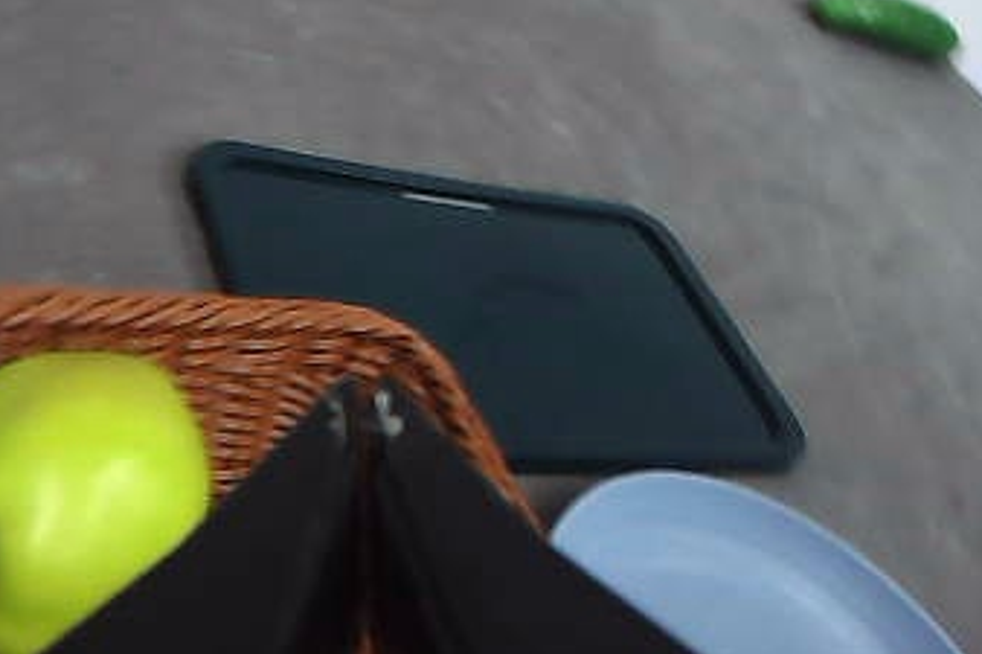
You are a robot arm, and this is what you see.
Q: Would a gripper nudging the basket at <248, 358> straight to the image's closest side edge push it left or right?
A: Left.
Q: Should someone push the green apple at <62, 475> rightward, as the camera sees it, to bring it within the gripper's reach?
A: Yes.
